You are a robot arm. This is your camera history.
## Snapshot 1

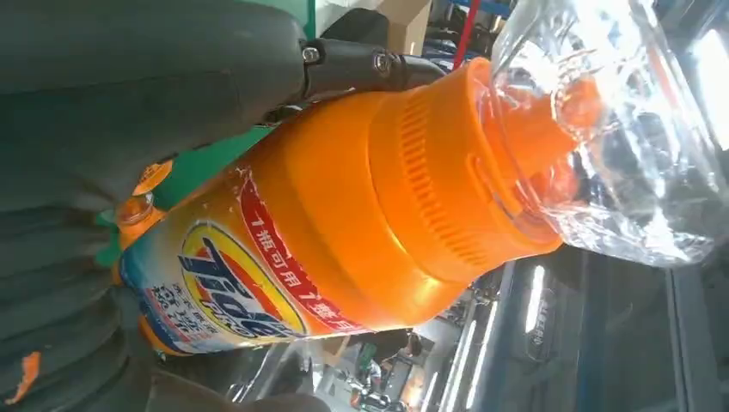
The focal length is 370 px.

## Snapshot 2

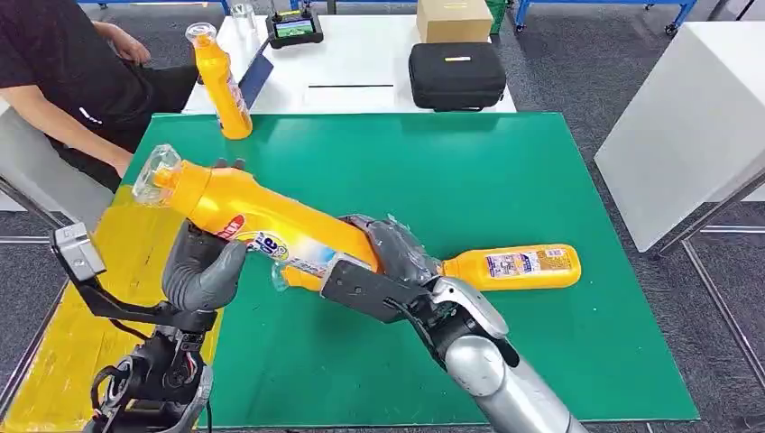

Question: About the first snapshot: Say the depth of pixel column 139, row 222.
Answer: 18.9 inches.

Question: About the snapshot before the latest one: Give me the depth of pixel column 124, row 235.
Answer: 19.3 inches.

